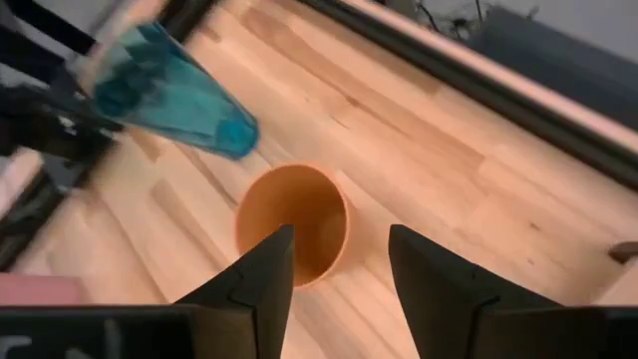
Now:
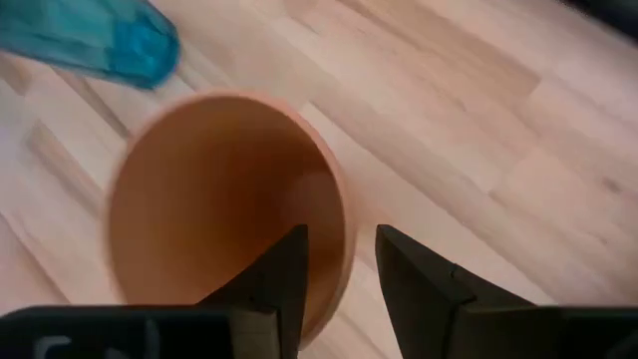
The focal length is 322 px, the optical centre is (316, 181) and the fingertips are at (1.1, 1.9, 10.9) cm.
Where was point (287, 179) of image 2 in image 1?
[325, 217]
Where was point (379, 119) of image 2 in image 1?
[386, 182]
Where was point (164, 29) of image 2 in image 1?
[252, 123]
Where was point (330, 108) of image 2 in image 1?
[354, 174]
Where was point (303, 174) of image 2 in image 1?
[332, 215]
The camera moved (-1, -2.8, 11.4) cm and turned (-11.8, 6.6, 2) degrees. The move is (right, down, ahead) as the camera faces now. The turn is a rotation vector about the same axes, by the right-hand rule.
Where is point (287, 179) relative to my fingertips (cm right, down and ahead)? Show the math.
Same point in image 1: (325, 217)
Lens distortion: small
With the camera's turn undone = (325, 217) rotated by (11.8, -6.6, -2) degrees = (288, 151)
Disparity in y = 151 − 179 = -28 px
Pixels from centre = 151 − 181 = -30 px
Depth = (focal length × move down − pixels from centre × move ahead) / disparity = (322 × (-2.8) − (-30) × 11.4) / (-28) = (-901.6 − (-342)) / (-28) = -559.6 / (-28) = 20.0 cm
Right of the camera = (x − centre x) × depth / focal length = (287 − 316) × 20.0 / 322 = -1.8 cm
Down from the camera = (y − centre y) × depth / focal length = (179 − 181) × 20.0 / 322 = -0.1 cm
Offset = (right, down, depth) − fingertips = (-1.8, -0.1, 20.0) − (1.1, 1.9, 10.9) = (-2.9, -2.0, 9.1) cm
Would the fingertips close on that exact spot? no
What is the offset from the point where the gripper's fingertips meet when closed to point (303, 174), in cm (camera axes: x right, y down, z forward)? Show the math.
Same point in image 1: (332, 215)
Lens distortion: small
With the camera's turn undone = (332, 215) rotated by (11.8, -6.6, -2) degrees = (295, 148)
Disparity in y = 148 − 174 = -26 px
Pixels from centre = 148 − 181 = -33 px
Depth = (focal length × move down − pixels from centre × move ahead) / disparity = (322 × (-2.8) − (-33) × 11.4) / (-26) = (-901.6 − (-376.2)) / (-26) = -525.4 / (-26) = 20.2 cm
Right of the camera = (x − centre x) × depth / focal length = (303 − 316) × 20.2 / 322 = -0.8 cm
Down from the camera = (y − centre y) × depth / focal length = (174 − 181) × 20.2 / 322 = -0.4 cm
Offset = (right, down, depth) − fingertips = (-0.8, -0.4, 20.2) − (1.1, 1.9, 10.9) = (-1.9, -2.3, 9.3) cm
Would the fingertips close on that exact spot? no
